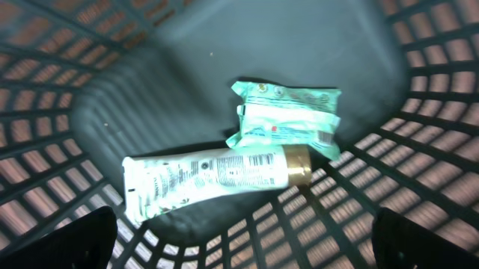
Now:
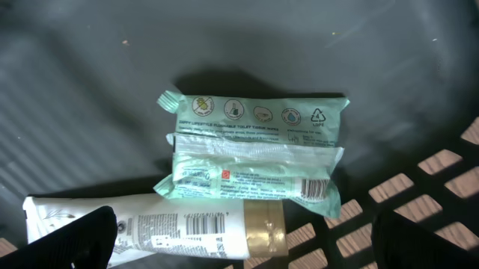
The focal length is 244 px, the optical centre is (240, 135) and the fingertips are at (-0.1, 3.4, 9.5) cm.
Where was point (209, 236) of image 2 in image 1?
[264, 167]
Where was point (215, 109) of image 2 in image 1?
[268, 90]
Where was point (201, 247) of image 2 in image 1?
[259, 175]
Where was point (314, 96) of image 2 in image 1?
[320, 88]
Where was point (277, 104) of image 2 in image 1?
[300, 91]
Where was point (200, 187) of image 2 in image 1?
[259, 136]
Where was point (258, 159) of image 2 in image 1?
[293, 119]
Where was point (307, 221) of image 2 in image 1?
[320, 166]
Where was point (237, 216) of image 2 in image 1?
[281, 153]
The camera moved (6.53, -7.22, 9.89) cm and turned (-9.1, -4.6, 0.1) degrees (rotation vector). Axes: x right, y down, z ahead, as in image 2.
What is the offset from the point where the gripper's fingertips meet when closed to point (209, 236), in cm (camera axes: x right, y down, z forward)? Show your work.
Match in image 1: (264, 167)
Lens distortion: small
Corrected for the turn = (264, 167) rotated by (9.1, 4.6, -0.1) degrees = (284, 128)
Shift in y = 128 − 236 = -108 px
Pixels from centre = 128 − 135 = -7 px
Depth = (focal length × move down − pixels from centre × move ahead) ÷ shift = (244 × (-7.22) − (-7) × 9.89) ÷ (-108) = (-1761.68 − (-69.23)) ÷ (-108) = -1692.45 ÷ (-108) = 15.7 cm
Right of the camera = (x − centre x) × depth ÷ focal length = (209 − 240) × 15.7 ÷ 244 = -2.0 cm
Down from the camera = (y − centre y) × depth ÷ focal length = (236 − 135) × 15.7 ÷ 244 = 6.5 cm
From the fingertips = (right, down, depth) − fingertips = (-2.0, 6.5, 15.7) − (-0.1, 3.4, 9.5) = (-1.9, 3.1, 6.2) cm
Between the fingers? no
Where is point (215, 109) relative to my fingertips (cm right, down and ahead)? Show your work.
Match in image 1: (268, 90)
Lens distortion: small
Corrected for the turn = (268, 90) rotated by (9.1, 4.6, -0.1) degrees = (290, 47)
Shift in x = 290 − 215 = 75 px
Pixels from centre = 290 − 240 = 50 px
Depth = (focal length × move right − pixels from centre × move ahead) ÷ shift = (244 × 6.53 − 50 × 9.89) ÷ 75 = (1593.32 − 494.5) ÷ 75 = 1098.82 ÷ 75 = 14.7 cm
Right of the camera = (x − centre x) × depth ÷ focal length = (215 − 240) × 14.7 ÷ 244 = -1.5 cm
Down from the camera = (y − centre y) × depth ÷ focal length = (109 − 135) × 14.7 ÷ 244 = -1.6 cm
From the fingertips = (right, down, depth) − fingertips = (-1.5, -1.6, 14.7) − (-0.1, 3.4, 9.5) = (-1.4, -5.0, 5.2) cm
Between the fingers? no
